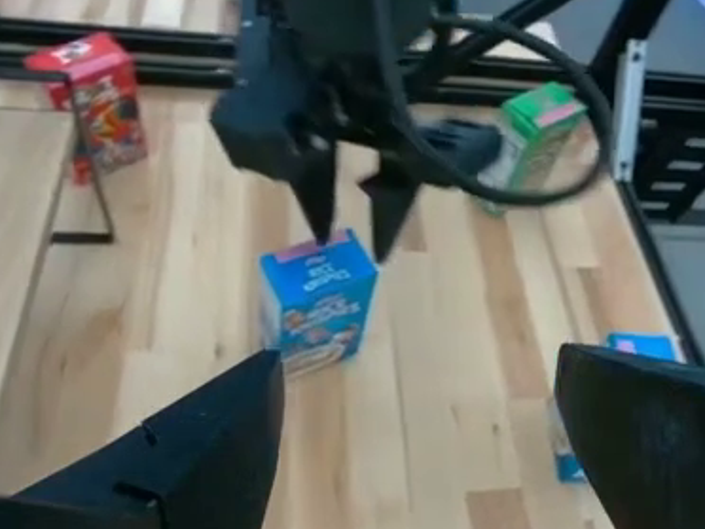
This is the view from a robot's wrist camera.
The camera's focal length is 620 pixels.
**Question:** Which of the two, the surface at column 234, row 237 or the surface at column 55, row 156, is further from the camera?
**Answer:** surface at column 234, row 237

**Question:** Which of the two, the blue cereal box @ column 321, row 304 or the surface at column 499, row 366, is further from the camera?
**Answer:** surface at column 499, row 366

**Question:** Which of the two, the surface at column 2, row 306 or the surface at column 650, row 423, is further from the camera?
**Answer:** surface at column 2, row 306

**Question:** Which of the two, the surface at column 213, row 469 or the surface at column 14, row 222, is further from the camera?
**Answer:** surface at column 14, row 222

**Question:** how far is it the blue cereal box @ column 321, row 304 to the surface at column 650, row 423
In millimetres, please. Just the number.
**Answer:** 350

